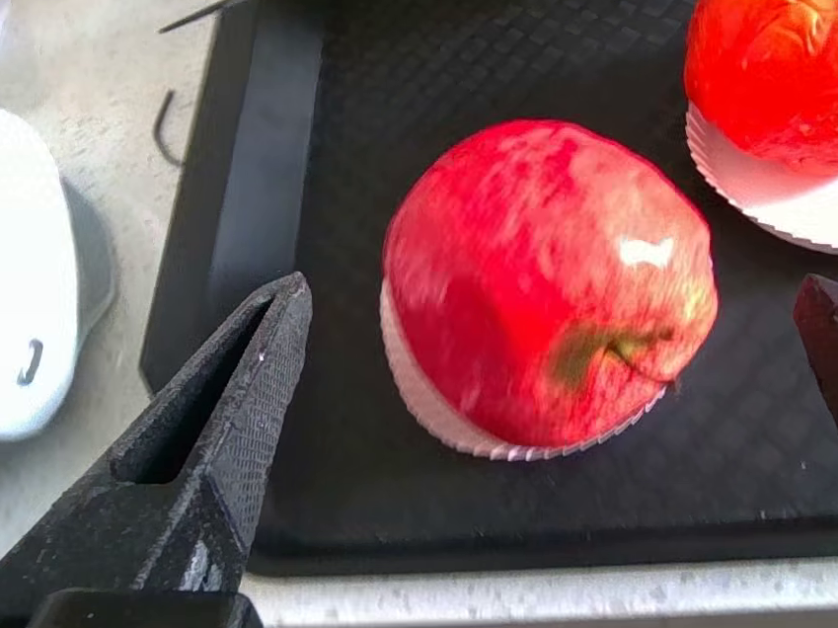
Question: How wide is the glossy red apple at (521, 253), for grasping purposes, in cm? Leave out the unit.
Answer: 7.9

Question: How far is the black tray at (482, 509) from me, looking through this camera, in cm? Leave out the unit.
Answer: 19.7

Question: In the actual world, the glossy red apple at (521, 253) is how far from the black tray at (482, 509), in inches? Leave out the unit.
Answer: 3.8

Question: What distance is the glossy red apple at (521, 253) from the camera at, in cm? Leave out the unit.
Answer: 13.4

